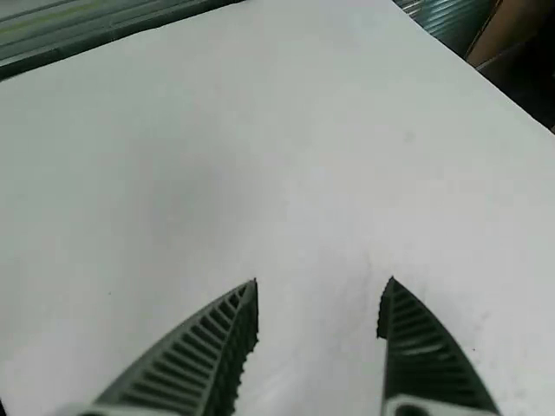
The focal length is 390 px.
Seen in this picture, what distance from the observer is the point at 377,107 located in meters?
0.447

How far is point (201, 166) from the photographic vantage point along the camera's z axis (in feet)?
1.240

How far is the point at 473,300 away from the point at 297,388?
17.8 cm

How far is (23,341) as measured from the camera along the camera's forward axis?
0.288 metres

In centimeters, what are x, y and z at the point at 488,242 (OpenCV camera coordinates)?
(20.4, 3.3, 38.3)

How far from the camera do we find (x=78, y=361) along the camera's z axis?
11.32 inches

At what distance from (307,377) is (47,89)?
36.9 cm

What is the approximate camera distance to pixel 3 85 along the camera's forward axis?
0.390m

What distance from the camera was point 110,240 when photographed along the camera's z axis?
332 mm

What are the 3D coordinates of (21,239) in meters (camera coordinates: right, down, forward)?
(-0.211, 0.026, 0.322)

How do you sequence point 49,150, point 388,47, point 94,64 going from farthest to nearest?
point 388,47 > point 94,64 > point 49,150

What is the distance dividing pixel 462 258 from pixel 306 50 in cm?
29.5

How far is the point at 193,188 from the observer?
366 mm

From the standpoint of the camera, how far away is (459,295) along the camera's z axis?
353 mm

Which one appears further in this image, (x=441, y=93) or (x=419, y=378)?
(x=441, y=93)

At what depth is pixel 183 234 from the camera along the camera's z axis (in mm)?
343

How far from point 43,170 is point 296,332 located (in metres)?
0.265

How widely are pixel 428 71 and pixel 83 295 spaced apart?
45.0 centimetres

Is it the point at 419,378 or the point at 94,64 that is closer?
the point at 419,378

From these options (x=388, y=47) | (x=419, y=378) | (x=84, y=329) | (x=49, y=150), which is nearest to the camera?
(x=419, y=378)

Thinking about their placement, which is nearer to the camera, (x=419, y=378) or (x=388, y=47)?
(x=419, y=378)

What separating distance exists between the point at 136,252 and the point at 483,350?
30.4 centimetres

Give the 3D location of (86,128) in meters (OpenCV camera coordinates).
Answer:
(-0.186, -0.077, 0.380)
